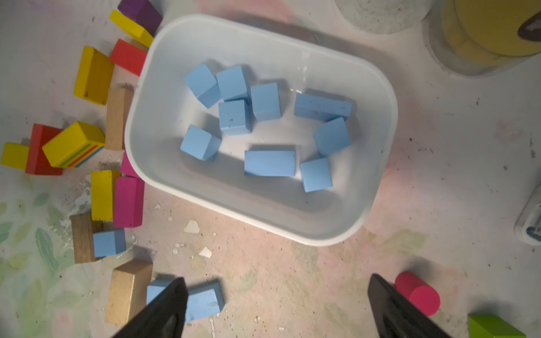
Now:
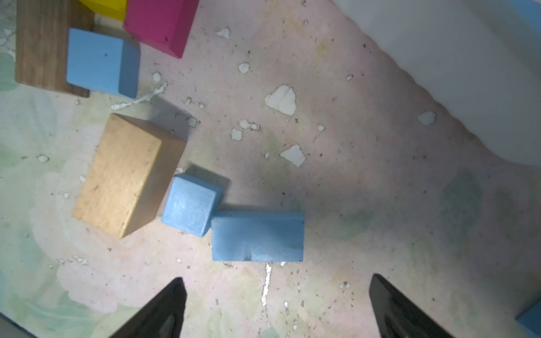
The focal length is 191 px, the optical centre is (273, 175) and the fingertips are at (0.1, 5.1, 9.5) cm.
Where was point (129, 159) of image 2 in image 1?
[123, 287]
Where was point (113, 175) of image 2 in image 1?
[118, 297]
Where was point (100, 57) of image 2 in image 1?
[106, 242]
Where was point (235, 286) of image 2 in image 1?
[196, 337]
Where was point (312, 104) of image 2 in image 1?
[207, 224]
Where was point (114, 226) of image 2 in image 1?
[122, 321]
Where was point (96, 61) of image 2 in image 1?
[105, 244]
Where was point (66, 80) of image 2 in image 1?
[94, 256]
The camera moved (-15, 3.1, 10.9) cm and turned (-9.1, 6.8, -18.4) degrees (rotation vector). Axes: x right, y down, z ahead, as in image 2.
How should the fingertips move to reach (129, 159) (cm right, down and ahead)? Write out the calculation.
Match in image 1: (123, 287)
Lens distortion: small
With the camera's turn undone = (123, 287) rotated by (9.1, -6.8, 18.4) degrees = (68, 202)
Disparity in x = 68 - 129 = -61 px
Pixels from centre = 68 - 273 = -205 px
Depth = (focal length * move right - pixels from centre * move ahead) / disparity = (191 * (-15) - (-205) * 10.9) / (-61) = (-2865 - (-2234.5)) / (-61) = -630.5 / (-61) = 10.3 cm
Right of the camera = (x - centre x) * depth / focal length = (129 - 273) * 10.3 / 191 = -7.8 cm
Down from the camera = (y - centre y) * depth / focal length = (159 - 175) * 10.3 / 191 = -0.9 cm
From the fingertips = (right, down, depth) - fingertips = (-7.8, -0.9, 10.3) - (0.1, 5.1, 9.5) = (-7.9, -6.0, 0.8) cm
Would the fingertips close on that exact spot? no
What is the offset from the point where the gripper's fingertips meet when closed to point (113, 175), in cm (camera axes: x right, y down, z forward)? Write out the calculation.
Match in image 1: (118, 297)
Lens distortion: small
With the camera's turn undone = (118, 297) rotated by (9.1, -6.8, 18.4) degrees = (60, 211)
Disparity in x = 60 - 113 = -53 px
Pixels from centre = 60 - 273 = -213 px
Depth = (focal length * move right - pixels from centre * move ahead) / disparity = (191 * (-15) - (-213) * 10.9) / (-53) = (-2865 - (-2321.7)) / (-53) = -543.3 / (-53) = 10.3 cm
Right of the camera = (x - centre x) * depth / focal length = (113 - 273) * 10.3 / 191 = -8.6 cm
Down from the camera = (y - centre y) * depth / focal length = (175 - 175) * 10.3 / 191 = 0.0 cm
From the fingertips = (right, down, depth) - fingertips = (-8.6, 0.0, 10.3) - (0.1, 5.1, 9.5) = (-8.7, -5.1, 0.8) cm
Would the fingertips close on that exact spot? no
